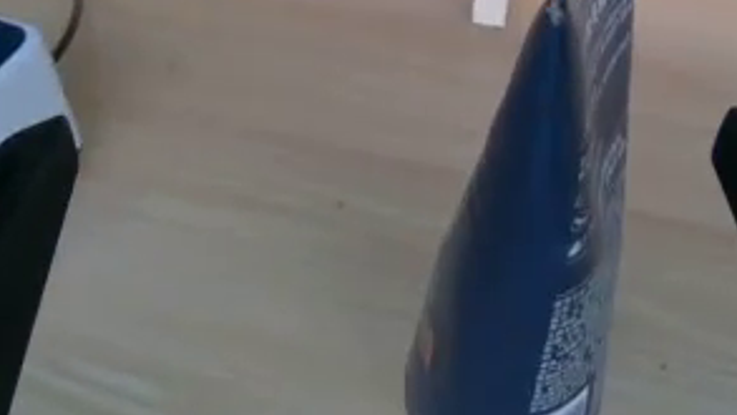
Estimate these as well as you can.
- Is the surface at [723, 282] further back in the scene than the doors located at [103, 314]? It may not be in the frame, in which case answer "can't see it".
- can't see it
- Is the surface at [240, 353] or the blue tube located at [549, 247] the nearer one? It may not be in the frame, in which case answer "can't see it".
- The blue tube located at [549, 247].
